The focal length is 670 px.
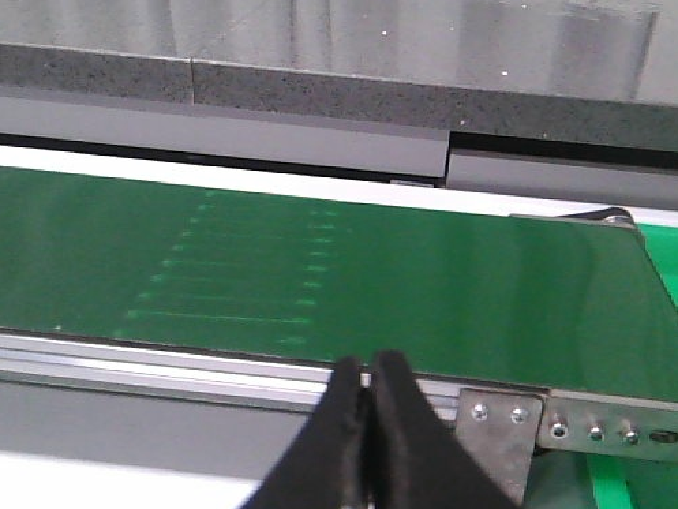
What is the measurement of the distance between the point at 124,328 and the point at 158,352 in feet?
0.07

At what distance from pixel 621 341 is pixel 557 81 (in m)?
0.33

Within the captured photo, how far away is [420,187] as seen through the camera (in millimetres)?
591

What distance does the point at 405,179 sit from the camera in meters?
0.60

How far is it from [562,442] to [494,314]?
0.214 feet

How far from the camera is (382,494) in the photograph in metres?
0.09

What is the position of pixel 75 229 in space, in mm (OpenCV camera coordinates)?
(-139, -13, 364)

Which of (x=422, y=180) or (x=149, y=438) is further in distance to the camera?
(x=422, y=180)

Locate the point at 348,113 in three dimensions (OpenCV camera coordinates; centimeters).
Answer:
(0.8, -11.9, 56.1)

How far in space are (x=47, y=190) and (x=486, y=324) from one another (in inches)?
10.36

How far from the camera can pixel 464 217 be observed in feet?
1.30

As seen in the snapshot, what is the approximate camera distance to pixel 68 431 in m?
0.34

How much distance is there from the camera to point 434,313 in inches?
12.45

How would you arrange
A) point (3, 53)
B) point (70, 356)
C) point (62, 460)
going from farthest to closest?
point (3, 53) → point (62, 460) → point (70, 356)

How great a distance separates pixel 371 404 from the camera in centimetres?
9.5

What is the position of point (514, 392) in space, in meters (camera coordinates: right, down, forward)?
(0.072, 0.056, 0.275)

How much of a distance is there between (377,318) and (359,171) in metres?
0.31

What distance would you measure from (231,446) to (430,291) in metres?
0.12

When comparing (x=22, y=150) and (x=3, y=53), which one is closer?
(x=3, y=53)

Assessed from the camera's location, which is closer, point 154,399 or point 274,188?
point 154,399

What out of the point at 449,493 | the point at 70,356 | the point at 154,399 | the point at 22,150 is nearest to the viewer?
the point at 449,493

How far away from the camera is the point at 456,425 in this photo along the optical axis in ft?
0.94

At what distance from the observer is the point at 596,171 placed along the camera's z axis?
1.892 feet
